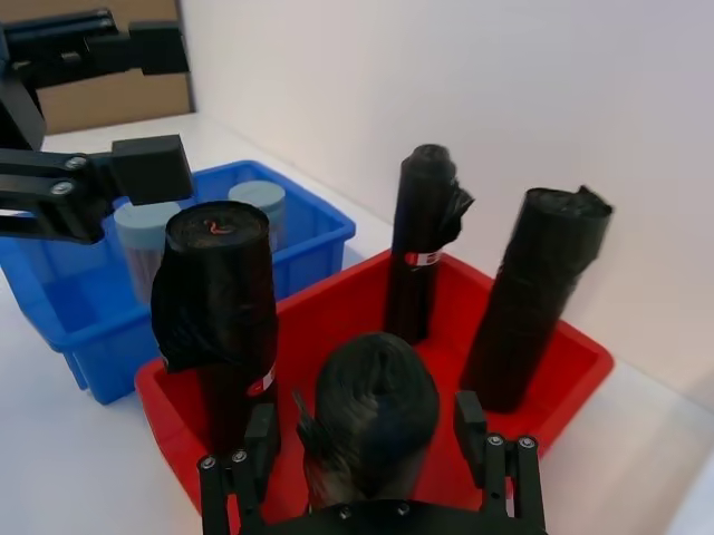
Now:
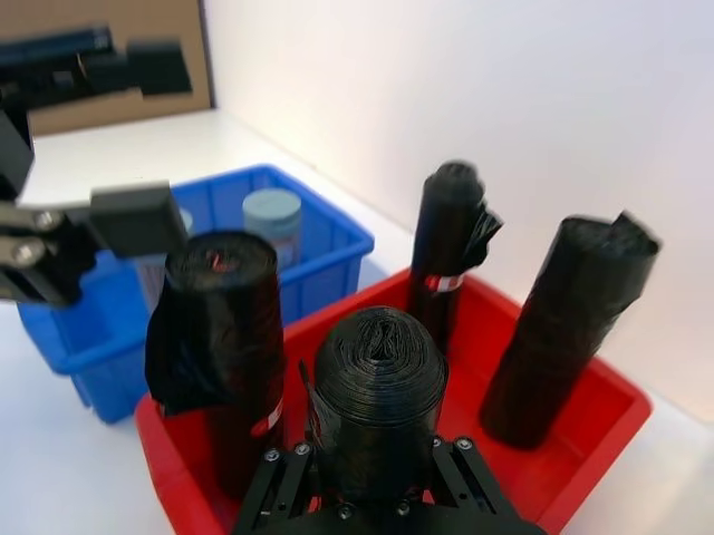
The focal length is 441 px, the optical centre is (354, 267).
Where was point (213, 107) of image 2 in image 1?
[193, 111]
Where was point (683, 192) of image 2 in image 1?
[635, 169]
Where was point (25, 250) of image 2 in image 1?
[58, 184]
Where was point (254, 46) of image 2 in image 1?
[233, 48]
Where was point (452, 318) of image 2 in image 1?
[431, 293]
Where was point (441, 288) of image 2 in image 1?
[420, 263]
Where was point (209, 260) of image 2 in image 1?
[207, 225]
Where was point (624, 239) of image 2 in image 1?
[581, 204]
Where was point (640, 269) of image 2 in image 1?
[596, 229]
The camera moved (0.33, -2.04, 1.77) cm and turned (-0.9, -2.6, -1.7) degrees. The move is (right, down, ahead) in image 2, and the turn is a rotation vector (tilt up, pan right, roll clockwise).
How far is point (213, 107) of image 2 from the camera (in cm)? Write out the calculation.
In image 1: (193, 111)
Lens distortion: small
Without the rotation = (193, 111) rotated by (0.9, 2.6, 1.7) degrees = (219, 101)
Parallax in x = 219 − 213 = 6 px, too small to triangulate
Depth ≈ 76.8 cm
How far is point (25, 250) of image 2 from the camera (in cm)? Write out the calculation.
In image 1: (58, 184)
Lens distortion: small
Without the rotation = (58, 184) rotated by (0.9, 2.6, 1.7) degrees = (88, 171)
Parallax in y = 171 − 250 = -79 px
Pixels from centre = 171 − 267 = -96 px
Depth = (focal length × move down − pixels from centre × move ahead) ÷ parallax = (441 × (-2.04) − (-96) × 1.77) ÷ (-79) = (-899.64 − (-169.92)) ÷ (-79) = -729.72 ÷ (-79) = 9.2 cm
